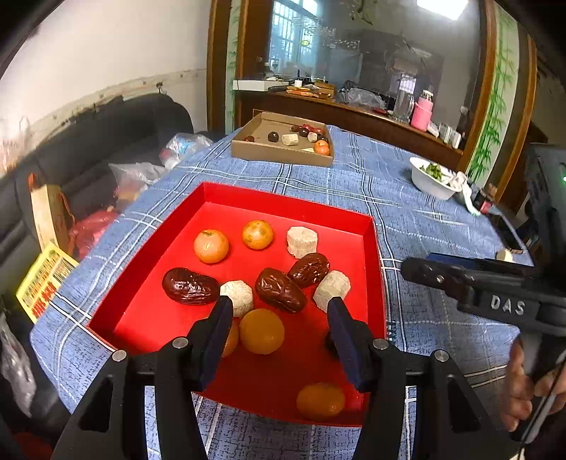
1. Which is nearer to the camera, would you say: the cardboard box located at (283,152) or the point at (207,85)?
cardboard box located at (283,152)
2. Camera distance of the white bowl located at (432,180) in inches? Number only.
14
3. If I'm looking through this camera, how far away is the point at (236,268) in inches? Number only.
8
4. I want to know how far the point at (251,171) is from the camera. Give it in inches. Number only.
15
5. Give me the range from the camera to the orange located at (262,331). Give it in inches. Number only.
6
6. Hey, which is nearer the camera, the point at (108,273) or the red tray located at (244,193)?
point at (108,273)
